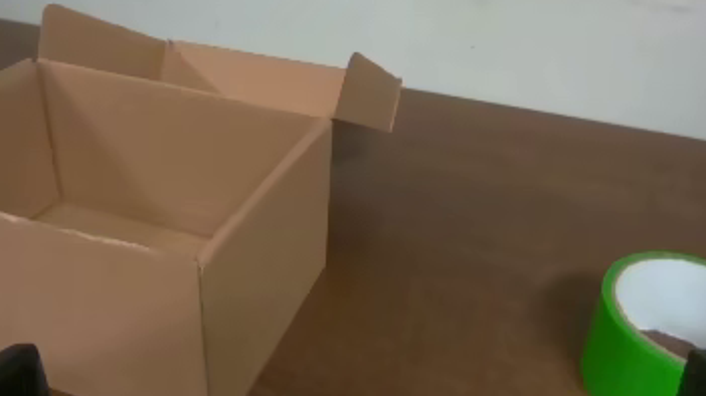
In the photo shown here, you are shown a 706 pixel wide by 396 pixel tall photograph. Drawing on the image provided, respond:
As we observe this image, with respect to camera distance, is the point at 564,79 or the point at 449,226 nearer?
the point at 449,226

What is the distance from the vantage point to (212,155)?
38.2 cm

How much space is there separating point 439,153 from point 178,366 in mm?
309

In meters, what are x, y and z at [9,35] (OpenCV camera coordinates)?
(-0.373, -0.178, 0.701)

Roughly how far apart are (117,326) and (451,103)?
1.367ft

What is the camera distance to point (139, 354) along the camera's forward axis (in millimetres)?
277

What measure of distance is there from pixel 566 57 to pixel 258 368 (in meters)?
0.411

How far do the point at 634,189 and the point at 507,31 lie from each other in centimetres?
18.8

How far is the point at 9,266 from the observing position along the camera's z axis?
0.902ft

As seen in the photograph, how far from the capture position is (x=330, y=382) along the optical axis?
0.326m

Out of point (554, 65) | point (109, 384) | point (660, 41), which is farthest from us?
point (554, 65)

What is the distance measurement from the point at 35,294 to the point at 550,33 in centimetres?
47.0

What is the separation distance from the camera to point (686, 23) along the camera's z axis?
0.537 metres

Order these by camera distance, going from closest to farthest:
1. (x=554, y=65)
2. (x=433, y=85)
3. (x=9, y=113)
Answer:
1. (x=9, y=113)
2. (x=554, y=65)
3. (x=433, y=85)

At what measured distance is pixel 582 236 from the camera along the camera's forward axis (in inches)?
17.33

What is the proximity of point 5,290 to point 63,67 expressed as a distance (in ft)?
0.505

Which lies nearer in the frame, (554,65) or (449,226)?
(449,226)

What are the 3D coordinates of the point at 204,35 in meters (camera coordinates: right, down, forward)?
(-0.157, -0.173, 0.683)

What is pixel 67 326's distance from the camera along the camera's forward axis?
283 mm

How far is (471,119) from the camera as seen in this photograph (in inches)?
23.09

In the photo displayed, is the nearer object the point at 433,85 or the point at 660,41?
the point at 660,41

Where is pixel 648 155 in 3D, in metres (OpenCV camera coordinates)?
(0.251, -0.036, 0.544)

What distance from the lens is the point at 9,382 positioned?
87mm
